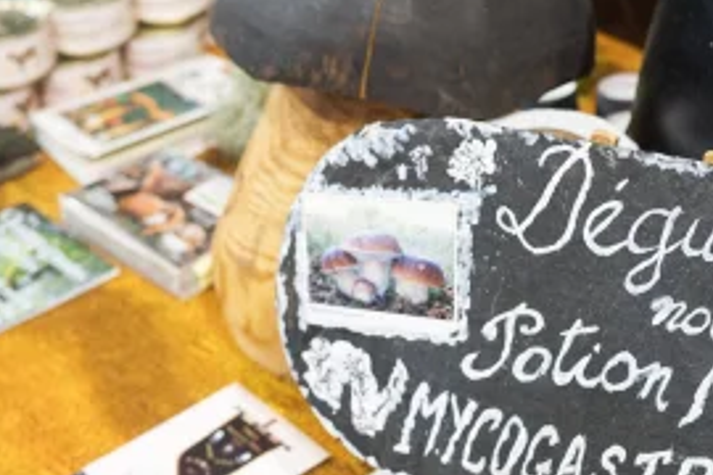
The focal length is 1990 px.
Q: What's the spatial distance between the mushroom stem seen at (270,207) and the giant mushroom model seen at (376,40)? Answer in a sentence.
A: A straight line from the mushroom stem seen at (270,207) to the giant mushroom model seen at (376,40) would be 153 mm long.
